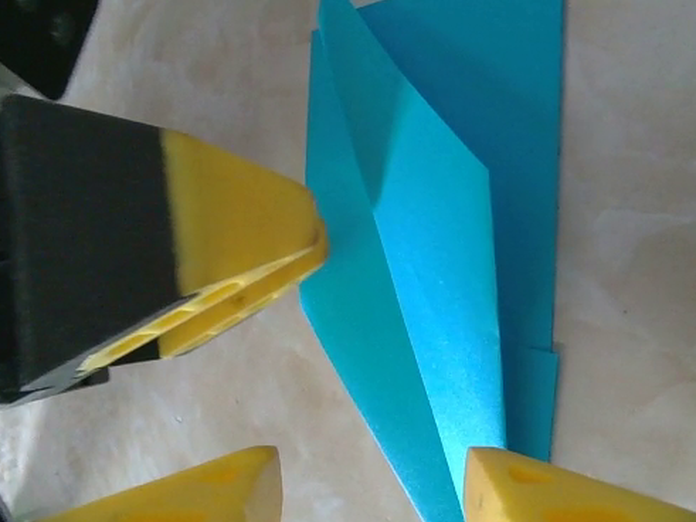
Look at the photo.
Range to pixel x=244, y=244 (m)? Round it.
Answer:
roughly 0.12 m
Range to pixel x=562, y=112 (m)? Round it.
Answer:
roughly 0.14 m
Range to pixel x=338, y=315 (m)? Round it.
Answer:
roughly 0.19 m
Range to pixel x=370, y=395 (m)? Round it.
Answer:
roughly 0.18 m
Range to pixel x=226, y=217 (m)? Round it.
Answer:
roughly 0.12 m
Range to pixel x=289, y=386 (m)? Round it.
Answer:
roughly 0.21 m
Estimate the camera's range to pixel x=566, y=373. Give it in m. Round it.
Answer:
roughly 0.14 m
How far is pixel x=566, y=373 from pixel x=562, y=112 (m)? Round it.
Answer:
roughly 0.07 m
